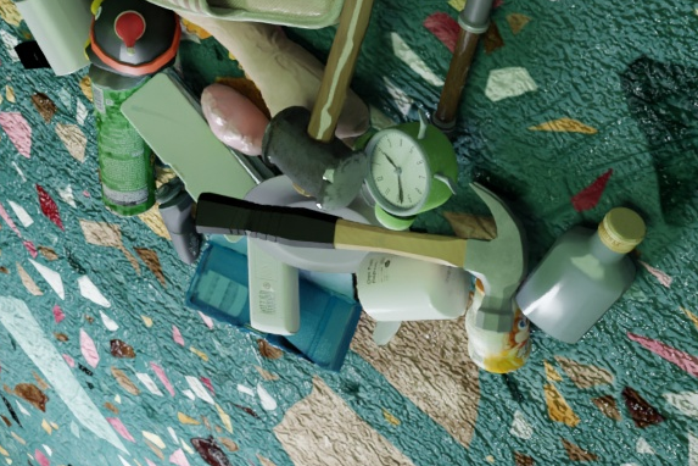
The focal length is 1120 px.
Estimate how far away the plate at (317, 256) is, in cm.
116.4
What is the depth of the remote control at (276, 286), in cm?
127.5
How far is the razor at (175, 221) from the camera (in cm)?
140.9
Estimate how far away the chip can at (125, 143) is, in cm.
134.4
